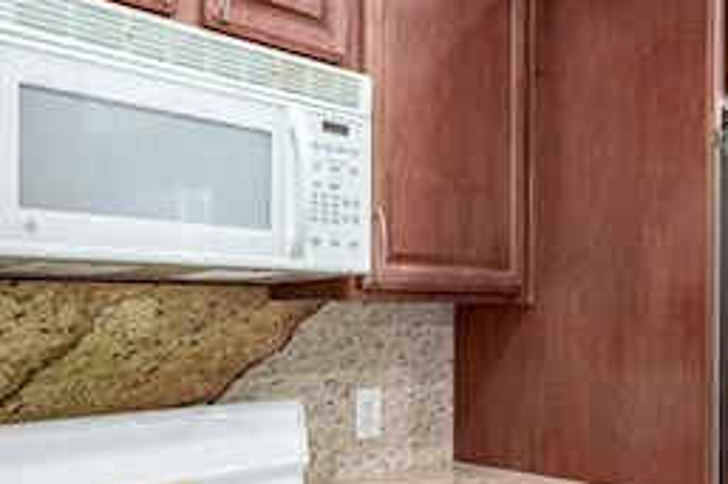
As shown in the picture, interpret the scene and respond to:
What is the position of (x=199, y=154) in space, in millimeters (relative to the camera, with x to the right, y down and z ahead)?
(-272, -145, 1533)

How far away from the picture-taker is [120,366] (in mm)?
1862

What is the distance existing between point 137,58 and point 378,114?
602 mm

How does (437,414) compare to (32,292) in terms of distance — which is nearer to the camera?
(32,292)

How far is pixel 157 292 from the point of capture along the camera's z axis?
1926 millimetres

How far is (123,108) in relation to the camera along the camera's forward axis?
1.45m

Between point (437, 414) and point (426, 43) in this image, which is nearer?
point (426, 43)

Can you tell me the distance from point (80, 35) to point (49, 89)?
3.9 inches

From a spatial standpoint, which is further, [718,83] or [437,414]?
[437,414]

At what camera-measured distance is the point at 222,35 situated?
1.64 meters

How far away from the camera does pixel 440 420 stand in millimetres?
2472

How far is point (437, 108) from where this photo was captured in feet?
6.80

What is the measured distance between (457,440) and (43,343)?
1.20 m

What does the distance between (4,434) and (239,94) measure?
73 centimetres

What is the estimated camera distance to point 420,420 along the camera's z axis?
242 centimetres

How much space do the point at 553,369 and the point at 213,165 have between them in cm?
111

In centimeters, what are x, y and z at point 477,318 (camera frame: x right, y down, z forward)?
(33, 22, 244)

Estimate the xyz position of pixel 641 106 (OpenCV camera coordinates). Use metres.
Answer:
(0.67, -0.33, 2.08)

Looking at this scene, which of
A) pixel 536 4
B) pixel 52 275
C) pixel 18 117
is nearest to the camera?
pixel 18 117

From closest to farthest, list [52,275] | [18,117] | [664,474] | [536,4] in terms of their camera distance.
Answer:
1. [18,117]
2. [52,275]
3. [664,474]
4. [536,4]

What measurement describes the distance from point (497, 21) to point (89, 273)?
1.20 m

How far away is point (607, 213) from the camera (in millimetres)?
2125

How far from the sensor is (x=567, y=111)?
2.23 meters
